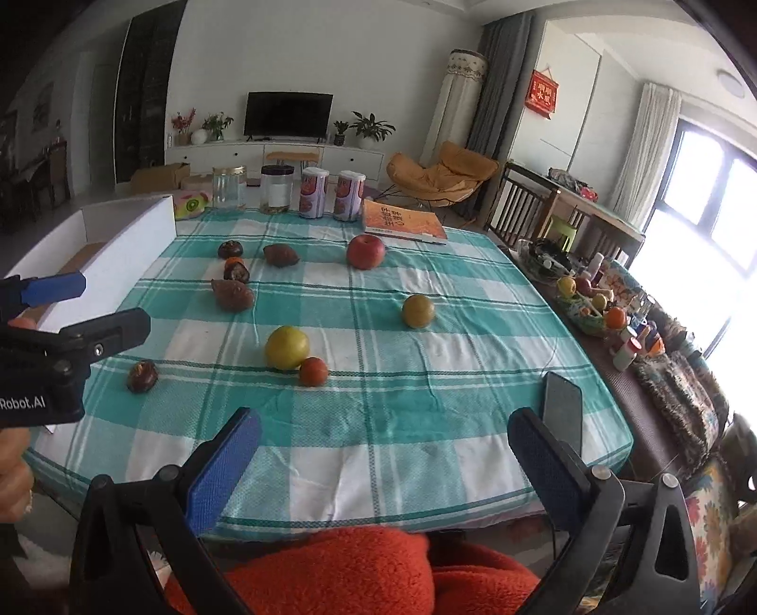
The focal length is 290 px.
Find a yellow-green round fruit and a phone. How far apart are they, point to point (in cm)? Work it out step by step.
Yellow-green round fruit: at (287, 347), depth ≈ 30.6 cm
Phone: at (561, 415), depth ≈ 33.5 cm
Offset across the image ≈ 36.5 cm
Depth offset = 33.5 - 30.6 = 2.9 cm
Straight-line distance = √(offset across the image² + depth offset²) = √(36.5² + 2.9²) = 36.6 cm
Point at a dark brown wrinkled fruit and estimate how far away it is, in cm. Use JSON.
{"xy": [232, 295], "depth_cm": 35.5}
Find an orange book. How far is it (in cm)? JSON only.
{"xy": [382, 218], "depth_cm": 67.5}
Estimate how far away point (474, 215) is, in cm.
246.6
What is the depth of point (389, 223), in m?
0.667
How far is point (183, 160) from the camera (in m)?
2.128
